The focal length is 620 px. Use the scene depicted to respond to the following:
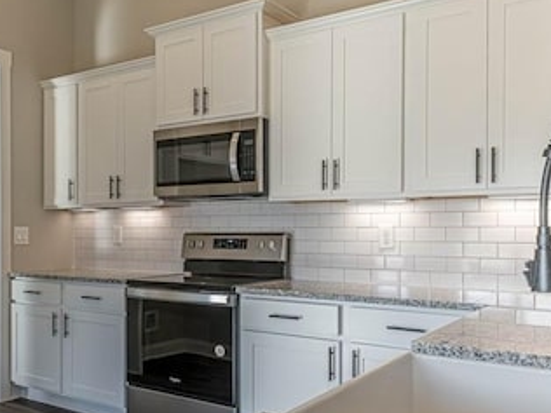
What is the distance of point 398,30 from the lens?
3.28 metres

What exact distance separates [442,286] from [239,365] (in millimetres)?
1132

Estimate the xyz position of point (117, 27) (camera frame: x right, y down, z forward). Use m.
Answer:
(-1.20, -1.37, 4.65)

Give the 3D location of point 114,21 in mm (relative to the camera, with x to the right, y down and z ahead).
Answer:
(-1236, -1413, 4666)

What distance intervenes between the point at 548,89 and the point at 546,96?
30 millimetres

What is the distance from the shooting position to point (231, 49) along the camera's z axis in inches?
144

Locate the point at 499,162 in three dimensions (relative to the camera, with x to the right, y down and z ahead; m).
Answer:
(0.99, -0.19, 3.04)

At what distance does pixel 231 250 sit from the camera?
3944 millimetres

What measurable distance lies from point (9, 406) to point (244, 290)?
79.9 inches

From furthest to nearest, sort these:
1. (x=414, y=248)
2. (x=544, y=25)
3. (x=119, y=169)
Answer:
(x=119, y=169)
(x=414, y=248)
(x=544, y=25)

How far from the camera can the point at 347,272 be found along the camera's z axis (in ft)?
12.0

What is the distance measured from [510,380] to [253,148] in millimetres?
2172

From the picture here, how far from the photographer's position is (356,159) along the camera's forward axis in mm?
3373

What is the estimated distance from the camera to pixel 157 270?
169 inches

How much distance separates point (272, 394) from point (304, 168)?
1227mm

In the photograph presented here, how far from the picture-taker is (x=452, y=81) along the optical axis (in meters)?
3.16

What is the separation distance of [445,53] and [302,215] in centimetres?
119

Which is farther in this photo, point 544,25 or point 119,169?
point 119,169

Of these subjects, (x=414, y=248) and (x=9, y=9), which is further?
(x=9, y=9)

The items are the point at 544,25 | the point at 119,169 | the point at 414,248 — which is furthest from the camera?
the point at 119,169

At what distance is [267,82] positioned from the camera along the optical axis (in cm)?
361

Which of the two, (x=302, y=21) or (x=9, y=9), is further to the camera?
(x=9, y=9)

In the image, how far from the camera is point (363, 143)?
11.0 ft
